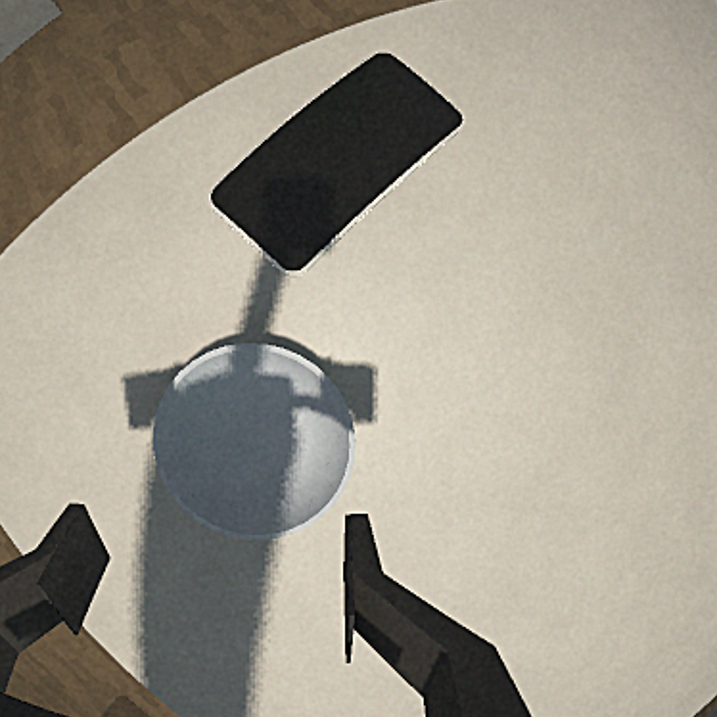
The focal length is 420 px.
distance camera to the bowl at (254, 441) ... 21.9 cm
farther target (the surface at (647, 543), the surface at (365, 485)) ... The surface at (647, 543)
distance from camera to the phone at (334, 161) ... 20.8 cm
